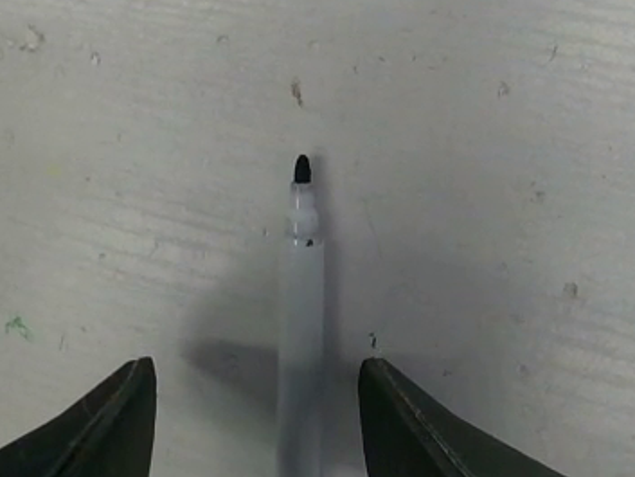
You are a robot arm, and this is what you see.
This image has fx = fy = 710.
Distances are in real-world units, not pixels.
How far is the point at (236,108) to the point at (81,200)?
about 4.2 centimeters
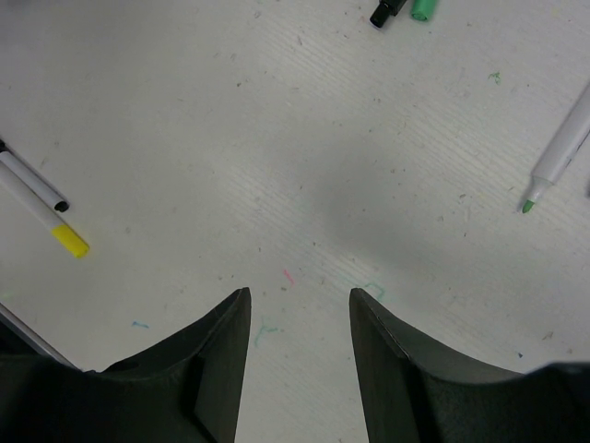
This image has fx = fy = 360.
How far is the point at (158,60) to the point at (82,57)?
about 6.6 centimeters
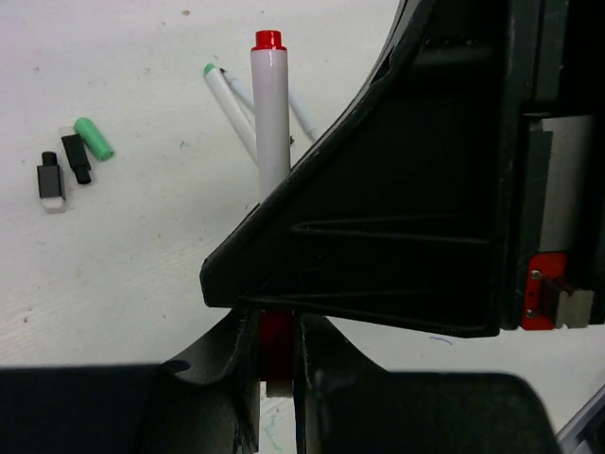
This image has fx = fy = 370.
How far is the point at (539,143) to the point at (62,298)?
about 27.0 centimeters
